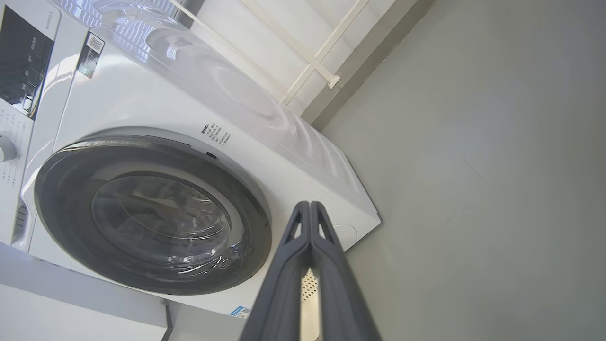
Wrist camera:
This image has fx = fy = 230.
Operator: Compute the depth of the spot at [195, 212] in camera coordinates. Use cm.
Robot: Around 52.0 centimetres.
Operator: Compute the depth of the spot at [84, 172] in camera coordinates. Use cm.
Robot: Around 39.1 centimetres.
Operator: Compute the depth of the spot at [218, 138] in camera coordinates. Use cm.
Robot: Around 41.7 centimetres.
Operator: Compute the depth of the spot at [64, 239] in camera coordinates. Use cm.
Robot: Around 45.4 centimetres.
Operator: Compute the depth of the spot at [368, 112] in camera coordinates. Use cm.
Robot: Around 96.6 centimetres.
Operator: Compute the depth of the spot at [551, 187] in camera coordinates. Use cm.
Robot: Around 36.4 centimetres.
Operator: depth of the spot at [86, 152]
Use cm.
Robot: Around 36.3 centimetres.
